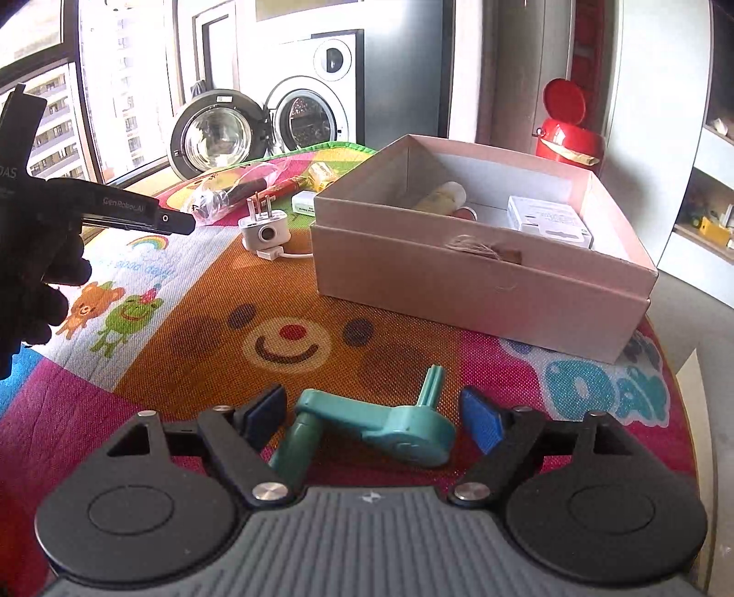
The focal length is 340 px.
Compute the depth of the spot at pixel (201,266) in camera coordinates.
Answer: 25.8 centimeters
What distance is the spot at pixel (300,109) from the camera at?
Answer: 140.2 centimeters
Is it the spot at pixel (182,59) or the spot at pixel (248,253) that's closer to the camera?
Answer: The spot at pixel (248,253)
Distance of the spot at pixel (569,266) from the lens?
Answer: 15.1 centimeters
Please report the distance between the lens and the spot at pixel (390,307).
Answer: 21.0 centimeters
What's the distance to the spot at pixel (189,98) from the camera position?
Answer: 160.2 centimeters
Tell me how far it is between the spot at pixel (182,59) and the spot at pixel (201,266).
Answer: 224.0 centimeters
